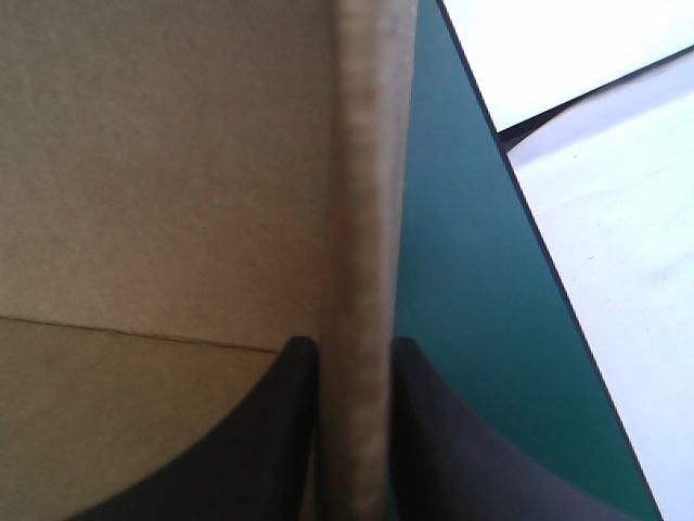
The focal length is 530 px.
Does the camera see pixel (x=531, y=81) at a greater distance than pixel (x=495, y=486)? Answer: yes
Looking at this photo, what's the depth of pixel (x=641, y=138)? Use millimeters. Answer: Pixel (x=641, y=138) sits about 256 millimetres away.
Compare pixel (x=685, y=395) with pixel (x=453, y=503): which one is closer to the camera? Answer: Going with pixel (x=453, y=503).
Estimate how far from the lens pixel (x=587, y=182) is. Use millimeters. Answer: It's roughly 259 millimetres from the lens.
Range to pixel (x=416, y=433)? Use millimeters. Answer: Somewhere near 83 millimetres.
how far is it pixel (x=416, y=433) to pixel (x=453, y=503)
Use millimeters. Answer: I'd say 21 millimetres.
